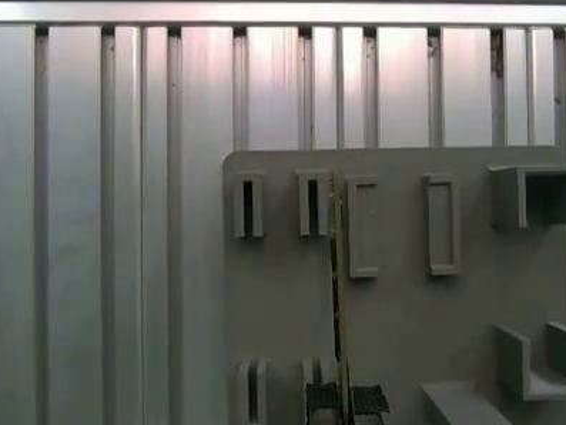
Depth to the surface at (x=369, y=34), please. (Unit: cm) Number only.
34.8
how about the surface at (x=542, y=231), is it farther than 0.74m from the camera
no
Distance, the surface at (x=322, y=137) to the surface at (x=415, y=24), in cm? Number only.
9.1
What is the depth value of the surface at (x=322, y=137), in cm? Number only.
34.1
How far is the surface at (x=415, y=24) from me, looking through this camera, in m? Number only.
0.342
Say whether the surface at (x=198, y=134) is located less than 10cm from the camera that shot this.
no
